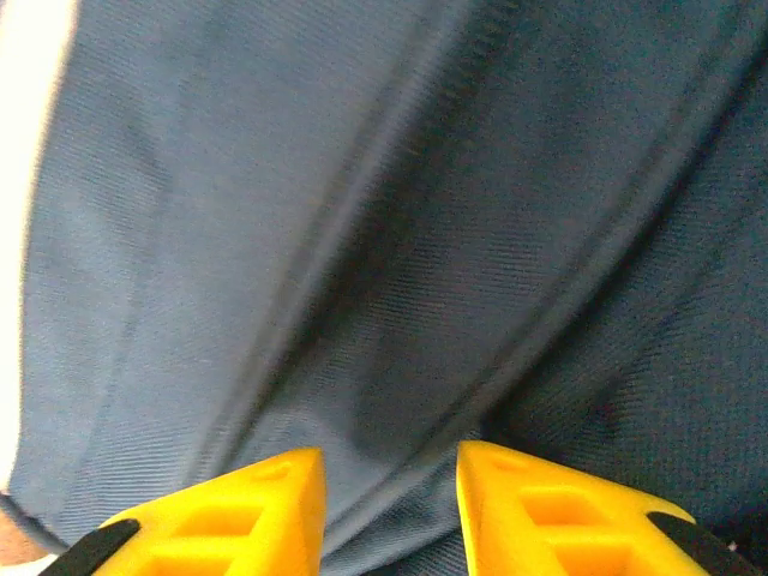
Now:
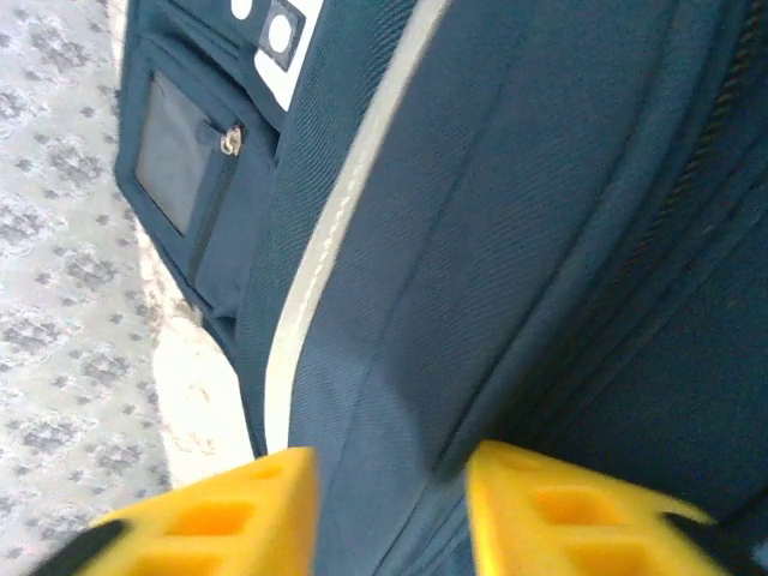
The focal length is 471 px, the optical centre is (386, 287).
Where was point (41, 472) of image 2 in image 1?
out of view
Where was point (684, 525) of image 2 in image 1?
on the gripper
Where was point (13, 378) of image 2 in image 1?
out of view
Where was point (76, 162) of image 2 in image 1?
out of view
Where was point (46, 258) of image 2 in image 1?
out of view
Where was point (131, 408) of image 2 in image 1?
out of view
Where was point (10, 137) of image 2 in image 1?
out of view
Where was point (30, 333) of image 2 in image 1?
out of view
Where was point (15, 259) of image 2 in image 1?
out of view
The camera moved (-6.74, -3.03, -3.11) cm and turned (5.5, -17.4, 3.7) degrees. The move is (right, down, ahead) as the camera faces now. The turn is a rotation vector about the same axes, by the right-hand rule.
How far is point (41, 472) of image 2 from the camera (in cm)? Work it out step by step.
In image 1: out of view, so can't triangulate
Estimated depth ≈ 51.0 cm
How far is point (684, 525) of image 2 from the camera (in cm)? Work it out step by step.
In image 1: it moves with the camera, so can't triangulate
Estimated depth ≈ 6.0 cm
